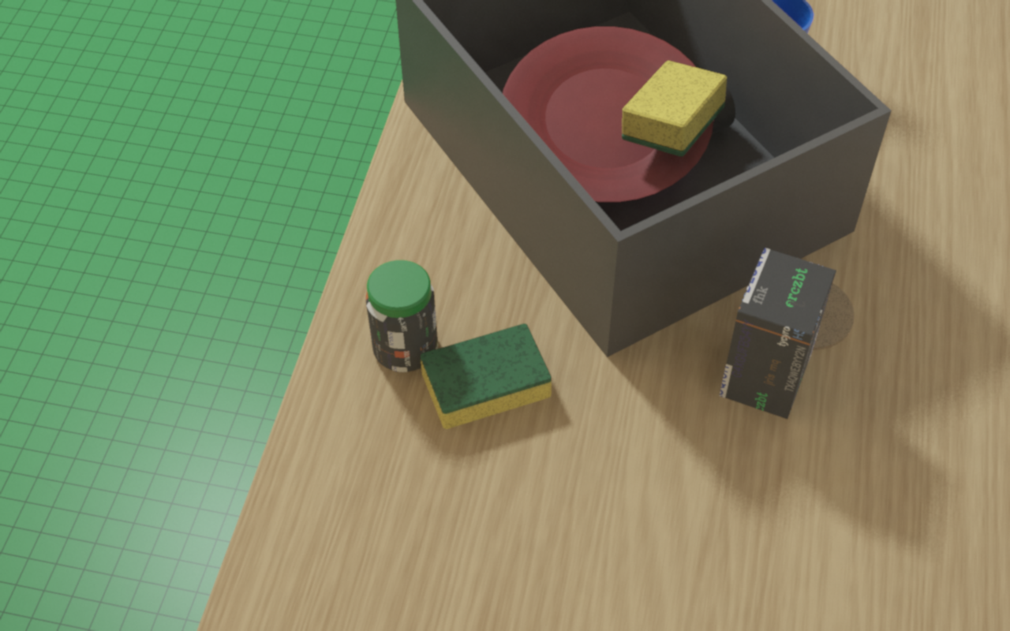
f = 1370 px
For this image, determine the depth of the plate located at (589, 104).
1.39 m

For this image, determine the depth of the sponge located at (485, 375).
1.24 m

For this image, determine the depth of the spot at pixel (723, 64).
1.45 m

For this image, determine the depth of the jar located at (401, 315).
1.21 m

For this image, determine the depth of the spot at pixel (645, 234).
1.17 m

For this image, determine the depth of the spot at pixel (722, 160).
1.44 m

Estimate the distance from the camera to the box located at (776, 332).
1.16 m

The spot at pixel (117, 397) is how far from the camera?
2.29 m

